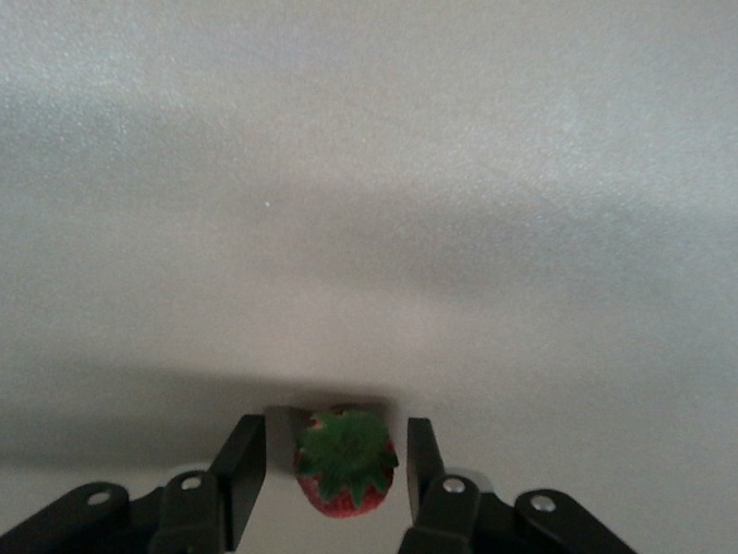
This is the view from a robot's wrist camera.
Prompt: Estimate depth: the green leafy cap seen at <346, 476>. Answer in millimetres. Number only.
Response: 142

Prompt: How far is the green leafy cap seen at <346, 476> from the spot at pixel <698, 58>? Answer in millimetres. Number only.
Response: 165

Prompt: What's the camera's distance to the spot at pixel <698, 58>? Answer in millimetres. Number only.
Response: 149

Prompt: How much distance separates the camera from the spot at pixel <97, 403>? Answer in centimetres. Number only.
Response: 15.3

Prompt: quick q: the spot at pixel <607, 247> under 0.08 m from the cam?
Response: No

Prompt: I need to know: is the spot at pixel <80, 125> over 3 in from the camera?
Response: Yes

